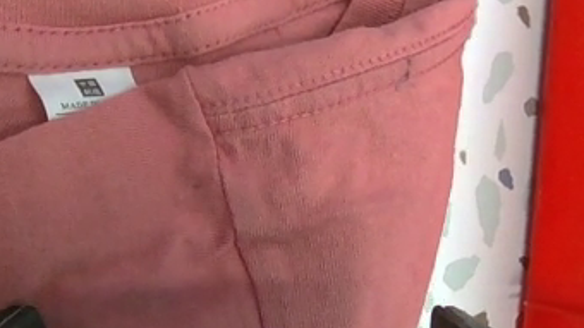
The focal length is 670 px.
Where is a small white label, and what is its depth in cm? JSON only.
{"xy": [69, 91], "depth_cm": 14.7}
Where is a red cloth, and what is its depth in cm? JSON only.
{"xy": [220, 232], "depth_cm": 16.1}
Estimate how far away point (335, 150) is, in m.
0.168
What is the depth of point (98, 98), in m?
0.151
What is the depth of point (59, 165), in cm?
14.2
